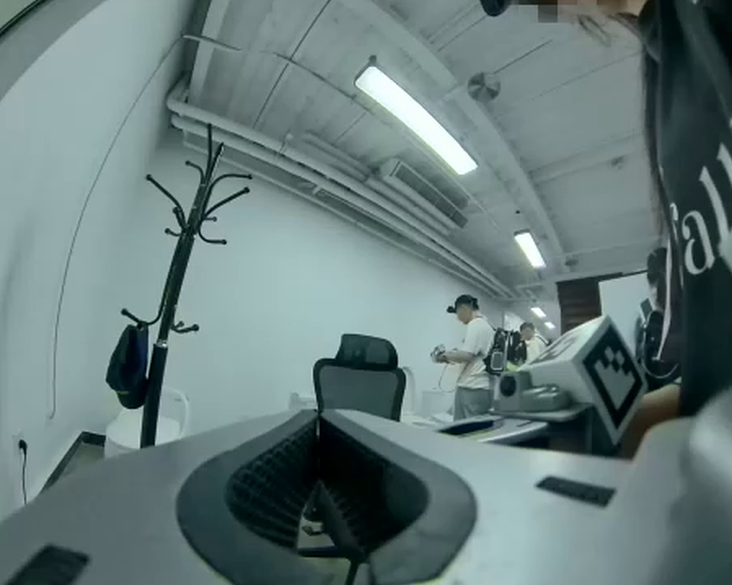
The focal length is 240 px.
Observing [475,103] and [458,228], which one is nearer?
[475,103]

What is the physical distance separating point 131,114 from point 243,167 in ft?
3.846

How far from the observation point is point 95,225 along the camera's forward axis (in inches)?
32.49

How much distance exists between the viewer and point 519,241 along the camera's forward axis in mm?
2960

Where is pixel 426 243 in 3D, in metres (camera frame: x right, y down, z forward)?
(0.805, -0.639, 3.255)

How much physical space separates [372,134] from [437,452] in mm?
2440

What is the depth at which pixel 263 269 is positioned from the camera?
2047mm

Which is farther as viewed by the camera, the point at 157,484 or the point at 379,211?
the point at 379,211

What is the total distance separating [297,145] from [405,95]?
994mm

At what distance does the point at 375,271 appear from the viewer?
2965 millimetres

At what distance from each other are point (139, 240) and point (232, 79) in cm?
150.1

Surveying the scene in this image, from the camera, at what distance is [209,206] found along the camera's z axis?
1750 millimetres

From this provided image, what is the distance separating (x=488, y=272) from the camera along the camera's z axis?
13.503ft

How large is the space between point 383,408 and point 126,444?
1331mm

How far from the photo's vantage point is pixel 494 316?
5.254m

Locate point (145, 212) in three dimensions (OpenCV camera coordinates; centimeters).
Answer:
(-169.9, -64.2, 139.8)

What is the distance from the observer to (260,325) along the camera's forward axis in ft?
6.529

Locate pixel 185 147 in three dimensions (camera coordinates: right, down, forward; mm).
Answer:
(-1549, -1317, 1607)

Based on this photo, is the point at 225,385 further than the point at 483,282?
No

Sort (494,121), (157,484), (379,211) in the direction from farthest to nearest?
(379,211)
(494,121)
(157,484)

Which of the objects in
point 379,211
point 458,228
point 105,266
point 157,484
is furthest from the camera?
point 458,228

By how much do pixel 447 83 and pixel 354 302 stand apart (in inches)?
84.06

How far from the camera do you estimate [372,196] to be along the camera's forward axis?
7.887 ft
